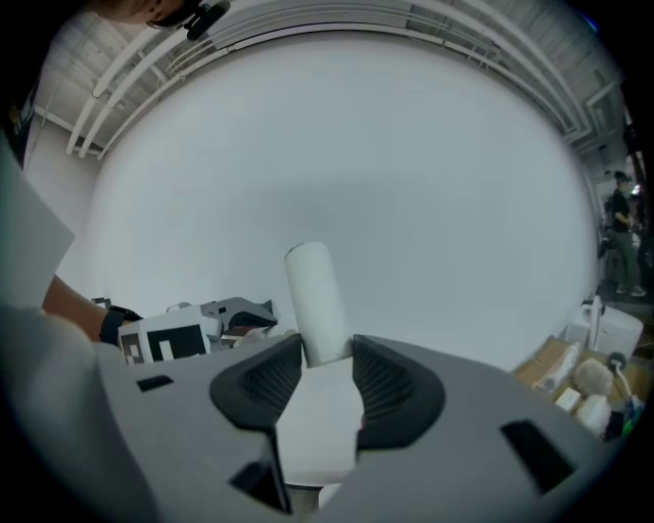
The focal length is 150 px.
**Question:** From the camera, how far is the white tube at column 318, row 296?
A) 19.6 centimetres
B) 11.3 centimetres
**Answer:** B)

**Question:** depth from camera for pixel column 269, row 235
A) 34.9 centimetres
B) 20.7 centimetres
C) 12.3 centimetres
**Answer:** A)

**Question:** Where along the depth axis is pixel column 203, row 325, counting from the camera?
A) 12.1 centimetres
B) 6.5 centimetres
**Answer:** A)

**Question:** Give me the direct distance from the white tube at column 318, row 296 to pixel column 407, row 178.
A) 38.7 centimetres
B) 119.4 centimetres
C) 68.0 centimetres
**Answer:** A)

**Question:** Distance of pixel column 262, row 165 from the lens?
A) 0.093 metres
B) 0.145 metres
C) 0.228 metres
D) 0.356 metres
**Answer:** D)

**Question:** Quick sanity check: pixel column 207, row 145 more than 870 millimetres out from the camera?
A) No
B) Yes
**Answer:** A)

